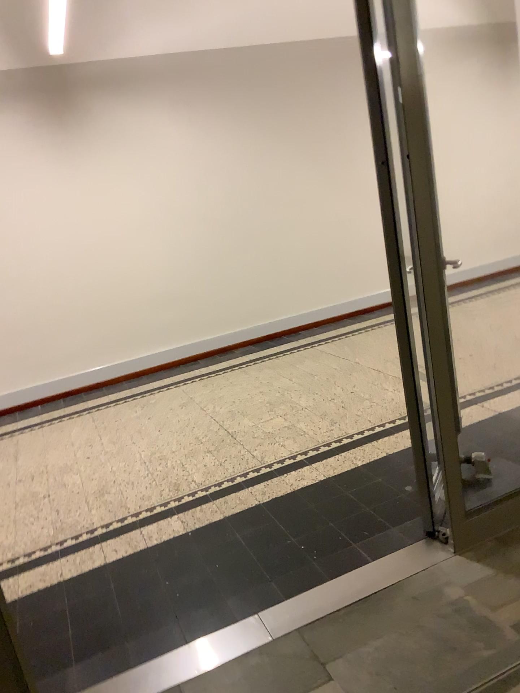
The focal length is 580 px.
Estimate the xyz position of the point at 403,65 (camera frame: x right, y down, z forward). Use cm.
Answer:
(48, -90, 190)

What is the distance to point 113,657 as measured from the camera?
6.92 feet

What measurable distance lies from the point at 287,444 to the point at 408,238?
1.91 metres

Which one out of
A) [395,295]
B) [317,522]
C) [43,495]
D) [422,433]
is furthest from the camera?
[43,495]

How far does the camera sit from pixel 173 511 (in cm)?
308

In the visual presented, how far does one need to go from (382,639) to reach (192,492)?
152cm

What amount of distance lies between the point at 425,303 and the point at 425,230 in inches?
10.3

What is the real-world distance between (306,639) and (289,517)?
0.80 m

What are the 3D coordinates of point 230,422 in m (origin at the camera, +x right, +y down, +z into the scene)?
(-0.21, 0.60, 4.17)

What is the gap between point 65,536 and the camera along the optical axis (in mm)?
3064

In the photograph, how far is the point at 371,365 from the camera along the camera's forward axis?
4.77m

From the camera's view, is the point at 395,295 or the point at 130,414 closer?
the point at 395,295

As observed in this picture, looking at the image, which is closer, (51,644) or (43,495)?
(51,644)

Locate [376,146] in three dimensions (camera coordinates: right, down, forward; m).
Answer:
(0.43, -0.70, 2.09)

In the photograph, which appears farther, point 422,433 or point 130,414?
point 130,414

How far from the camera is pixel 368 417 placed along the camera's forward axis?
12.5ft

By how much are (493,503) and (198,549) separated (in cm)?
135

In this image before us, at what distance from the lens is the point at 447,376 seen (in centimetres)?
225

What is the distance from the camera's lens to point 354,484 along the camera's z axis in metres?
2.98

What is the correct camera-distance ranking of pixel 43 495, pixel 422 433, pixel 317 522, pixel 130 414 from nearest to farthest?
pixel 422 433 → pixel 317 522 → pixel 43 495 → pixel 130 414

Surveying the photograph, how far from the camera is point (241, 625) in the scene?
7.06ft

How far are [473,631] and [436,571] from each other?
0.32 m

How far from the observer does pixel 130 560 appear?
2711mm
